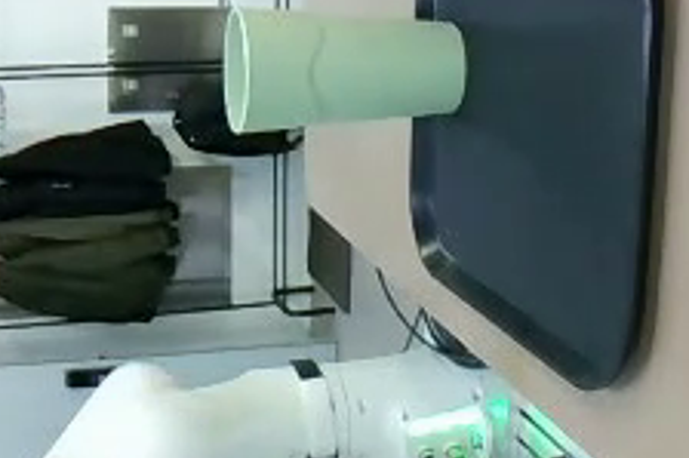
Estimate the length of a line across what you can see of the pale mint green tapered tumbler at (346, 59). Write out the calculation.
True span ≈ 6.8 cm
Edge pixels: (346, 19), (346, 121)
Apparent span = 121 - 19 = 102 px
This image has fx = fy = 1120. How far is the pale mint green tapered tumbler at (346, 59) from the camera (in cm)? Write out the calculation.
Depth = focal length * true span / apparent span = 1120 * 6.8 / 102 = 74.7 cm
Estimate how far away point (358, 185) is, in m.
1.05
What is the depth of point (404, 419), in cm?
109.7
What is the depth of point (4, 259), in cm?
404.0
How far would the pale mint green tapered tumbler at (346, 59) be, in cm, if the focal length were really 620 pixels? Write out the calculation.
Depth = focal length * true span / apparent span = 620 * 6.8 / 102 = 41.3 cm
